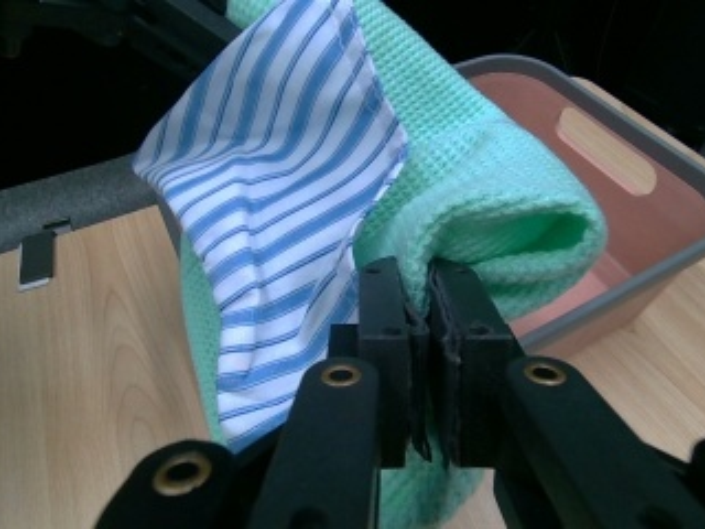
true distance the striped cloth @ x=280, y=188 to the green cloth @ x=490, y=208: 5.8 cm
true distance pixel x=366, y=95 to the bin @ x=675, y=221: 24.3 cm
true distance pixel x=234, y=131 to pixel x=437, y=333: 9.5 cm
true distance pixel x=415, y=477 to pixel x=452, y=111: 8.9 cm
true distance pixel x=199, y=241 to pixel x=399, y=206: 5.3 cm
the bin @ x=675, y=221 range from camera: 26.9 cm
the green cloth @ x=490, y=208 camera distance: 9.5 cm
